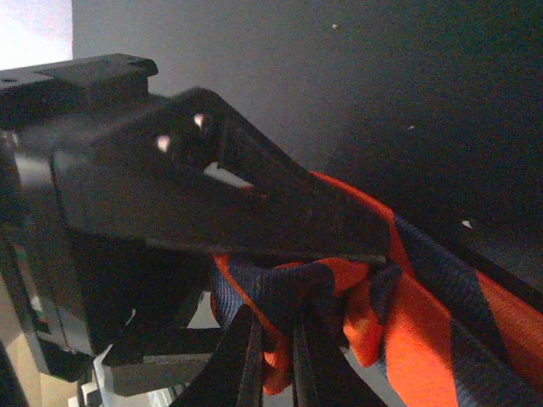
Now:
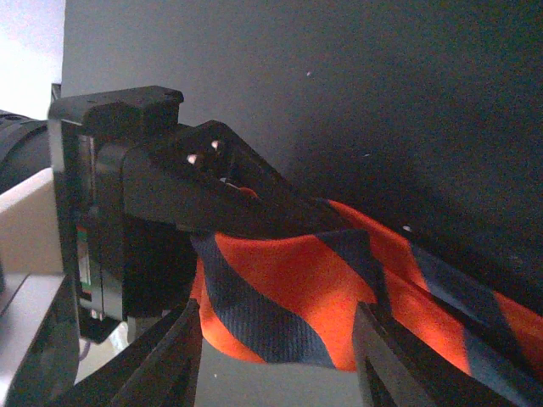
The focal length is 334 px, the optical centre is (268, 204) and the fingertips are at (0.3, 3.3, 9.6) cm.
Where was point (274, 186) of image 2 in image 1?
[283, 175]
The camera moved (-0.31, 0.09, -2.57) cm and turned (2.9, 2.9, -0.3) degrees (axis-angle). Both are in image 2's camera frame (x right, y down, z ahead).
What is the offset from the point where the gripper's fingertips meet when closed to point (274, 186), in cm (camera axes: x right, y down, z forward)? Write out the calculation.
In image 1: (283, 175)
Lens distortion: small
Without the rotation = (283, 175) rotated by (-2.9, -2.9, 0.3) degrees = (266, 192)
Parallax in x = 266 - 274 = -8 px, too small to triangulate
Depth ≈ 13.2 cm
Right of the camera = (x - centre x) · depth / focal length = (274 - 268) · 13.2 / 334 = 0.2 cm
Down from the camera = (y - centre y) · depth / focal length = (186 - 204) · 13.2 / 334 = -0.7 cm
Offset = (right, down, depth) - fingertips = (0.2, -0.7, 13.2) - (0.3, 3.3, 9.6) = (-0.1, -4.0, 3.6) cm
Between the fingers? no
